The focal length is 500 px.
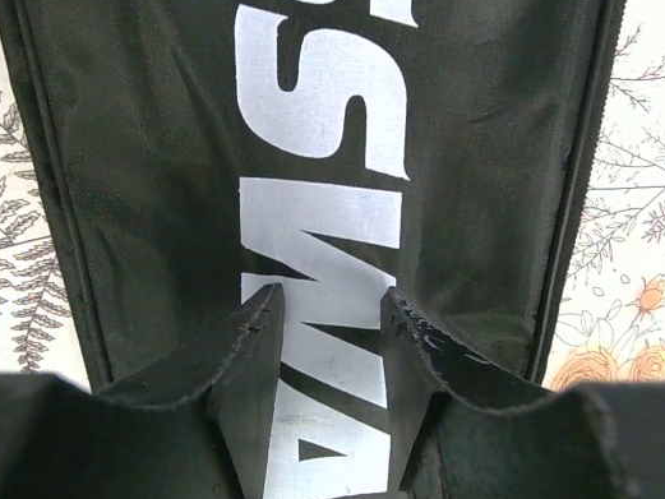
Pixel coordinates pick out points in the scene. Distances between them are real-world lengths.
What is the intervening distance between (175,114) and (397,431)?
98 millimetres

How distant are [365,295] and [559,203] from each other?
9.3cm

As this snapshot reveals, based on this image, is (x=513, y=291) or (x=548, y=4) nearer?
(x=548, y=4)

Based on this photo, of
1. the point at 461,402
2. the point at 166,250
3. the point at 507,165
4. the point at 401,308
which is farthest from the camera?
the point at 507,165

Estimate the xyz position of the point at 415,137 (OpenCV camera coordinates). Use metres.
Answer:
(0.025, -0.034, 0.148)

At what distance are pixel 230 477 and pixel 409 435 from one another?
0.03m

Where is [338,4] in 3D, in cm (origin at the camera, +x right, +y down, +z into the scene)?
(0.2, -6.6, 13.2)

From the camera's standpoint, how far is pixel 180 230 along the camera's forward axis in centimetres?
14.2

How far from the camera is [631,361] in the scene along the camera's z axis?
0.762 feet

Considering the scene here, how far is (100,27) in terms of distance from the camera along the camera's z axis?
0.12 meters

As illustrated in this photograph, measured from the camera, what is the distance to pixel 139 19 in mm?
125

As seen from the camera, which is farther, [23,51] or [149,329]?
[149,329]

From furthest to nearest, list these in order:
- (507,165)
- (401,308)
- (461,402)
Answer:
1. (507,165)
2. (401,308)
3. (461,402)

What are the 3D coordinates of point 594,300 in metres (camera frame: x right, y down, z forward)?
(0.114, 0.022, 0.215)

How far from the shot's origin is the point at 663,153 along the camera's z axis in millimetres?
209

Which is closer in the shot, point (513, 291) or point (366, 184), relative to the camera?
point (366, 184)

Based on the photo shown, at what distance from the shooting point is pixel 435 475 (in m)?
0.07

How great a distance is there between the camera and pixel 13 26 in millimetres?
124

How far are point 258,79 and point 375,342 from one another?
0.275ft

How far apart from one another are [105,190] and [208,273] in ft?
0.12

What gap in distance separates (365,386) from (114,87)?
0.11 meters

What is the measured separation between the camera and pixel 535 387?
7.9 cm

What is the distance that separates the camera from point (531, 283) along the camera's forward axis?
7.27 inches
